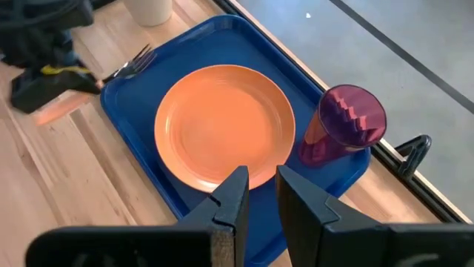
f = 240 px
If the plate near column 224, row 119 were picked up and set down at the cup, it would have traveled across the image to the right.
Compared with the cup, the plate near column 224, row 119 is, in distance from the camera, farther.
